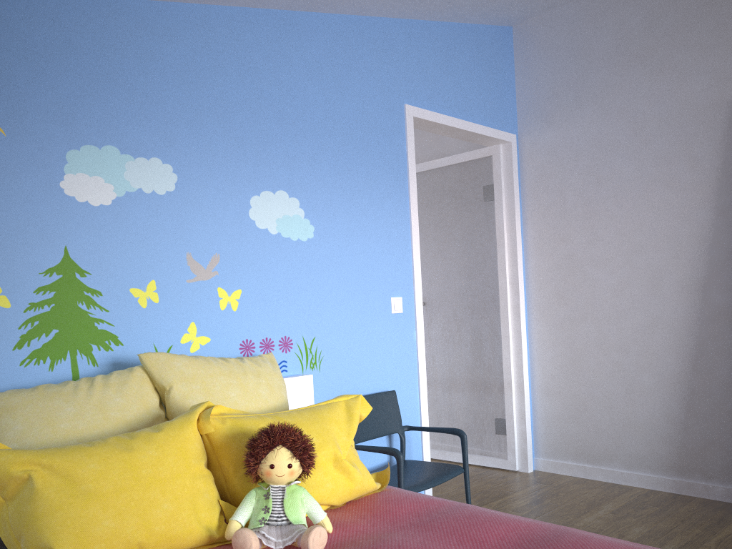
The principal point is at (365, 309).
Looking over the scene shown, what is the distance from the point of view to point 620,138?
11.7 feet

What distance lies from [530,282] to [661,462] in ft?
4.19

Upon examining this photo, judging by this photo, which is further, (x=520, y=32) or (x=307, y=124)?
(x=520, y=32)

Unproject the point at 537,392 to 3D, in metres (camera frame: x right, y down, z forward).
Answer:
(1.08, 0.52, 3.99)

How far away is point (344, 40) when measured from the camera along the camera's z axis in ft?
9.88

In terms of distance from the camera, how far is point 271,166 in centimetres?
269

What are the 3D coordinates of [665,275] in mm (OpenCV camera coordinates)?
(1611, -182, 3409)

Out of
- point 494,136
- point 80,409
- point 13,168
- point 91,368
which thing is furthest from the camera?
point 494,136

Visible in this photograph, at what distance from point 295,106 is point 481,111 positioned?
142 centimetres

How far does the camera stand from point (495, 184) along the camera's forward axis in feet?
13.2

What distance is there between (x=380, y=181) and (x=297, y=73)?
653 mm

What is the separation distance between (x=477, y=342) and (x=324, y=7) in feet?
7.38

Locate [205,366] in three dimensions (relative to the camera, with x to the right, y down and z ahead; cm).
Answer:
(-54, 19, 212)

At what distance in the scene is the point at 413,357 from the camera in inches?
129

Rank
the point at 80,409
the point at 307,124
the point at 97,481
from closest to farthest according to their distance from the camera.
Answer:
the point at 97,481 < the point at 80,409 < the point at 307,124

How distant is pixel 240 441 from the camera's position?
1.81 meters

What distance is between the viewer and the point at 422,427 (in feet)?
9.95

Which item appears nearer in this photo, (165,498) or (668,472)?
(165,498)

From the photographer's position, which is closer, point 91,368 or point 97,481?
point 97,481

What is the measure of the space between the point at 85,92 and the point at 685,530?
3.05 m

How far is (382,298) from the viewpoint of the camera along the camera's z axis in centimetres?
313

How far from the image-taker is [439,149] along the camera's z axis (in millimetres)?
4494

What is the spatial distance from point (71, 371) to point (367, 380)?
1.37 meters
